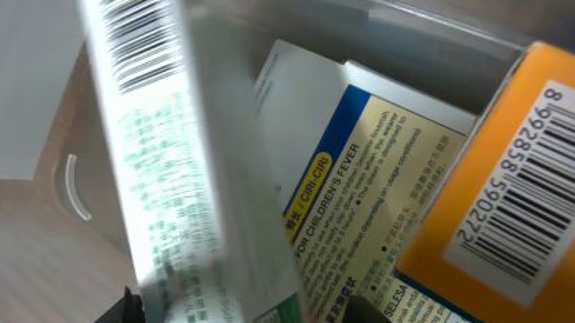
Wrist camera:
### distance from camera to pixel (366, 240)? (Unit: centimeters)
12.6 cm

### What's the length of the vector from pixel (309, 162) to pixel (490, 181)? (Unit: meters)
0.067 m

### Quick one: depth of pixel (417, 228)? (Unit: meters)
0.072 m

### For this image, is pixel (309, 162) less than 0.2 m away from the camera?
yep

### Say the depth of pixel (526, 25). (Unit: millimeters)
144 mm

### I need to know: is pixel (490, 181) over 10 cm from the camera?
nope

